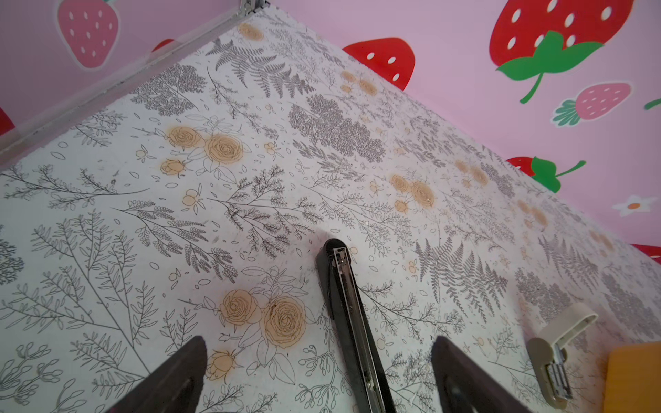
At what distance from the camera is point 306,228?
0.830 ft

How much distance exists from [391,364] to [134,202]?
0.27m

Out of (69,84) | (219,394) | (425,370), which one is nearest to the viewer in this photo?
(219,394)

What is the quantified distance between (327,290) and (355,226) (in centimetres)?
8.8

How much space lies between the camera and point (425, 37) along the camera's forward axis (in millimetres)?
438

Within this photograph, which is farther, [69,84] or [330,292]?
[69,84]

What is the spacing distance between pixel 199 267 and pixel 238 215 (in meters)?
0.06

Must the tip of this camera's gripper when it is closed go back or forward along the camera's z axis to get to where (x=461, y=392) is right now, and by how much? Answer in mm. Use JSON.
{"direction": "back", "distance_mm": 20}

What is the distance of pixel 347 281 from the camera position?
209 millimetres

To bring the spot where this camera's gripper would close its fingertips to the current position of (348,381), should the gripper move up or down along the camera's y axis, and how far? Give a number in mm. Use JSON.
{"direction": "down", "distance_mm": 83}

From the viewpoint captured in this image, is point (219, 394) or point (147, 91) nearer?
point (219, 394)

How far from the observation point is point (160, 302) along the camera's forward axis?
0.18m

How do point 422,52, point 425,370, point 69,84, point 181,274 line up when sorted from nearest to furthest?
point 181,274, point 425,370, point 69,84, point 422,52

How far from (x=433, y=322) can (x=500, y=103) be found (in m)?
0.46

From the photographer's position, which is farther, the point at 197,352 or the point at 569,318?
the point at 569,318

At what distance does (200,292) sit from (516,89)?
2.013 feet

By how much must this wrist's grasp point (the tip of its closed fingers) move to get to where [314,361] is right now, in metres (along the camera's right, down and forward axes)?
(-0.005, 0.065, 0.104)

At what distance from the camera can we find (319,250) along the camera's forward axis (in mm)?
246

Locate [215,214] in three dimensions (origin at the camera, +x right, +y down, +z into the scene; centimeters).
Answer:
(-10.2, -0.2, 22.3)

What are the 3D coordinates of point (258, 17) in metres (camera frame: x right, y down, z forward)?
(-0.111, -0.328, 0.406)

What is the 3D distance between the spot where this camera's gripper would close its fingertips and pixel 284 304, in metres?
0.12

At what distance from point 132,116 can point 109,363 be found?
213mm

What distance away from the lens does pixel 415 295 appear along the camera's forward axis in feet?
0.86

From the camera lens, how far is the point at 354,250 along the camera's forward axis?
0.26m

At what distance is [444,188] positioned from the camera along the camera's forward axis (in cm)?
37.9

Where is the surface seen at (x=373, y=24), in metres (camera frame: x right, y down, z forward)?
(0.101, -0.349, 0.449)

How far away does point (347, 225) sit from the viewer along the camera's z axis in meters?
0.27
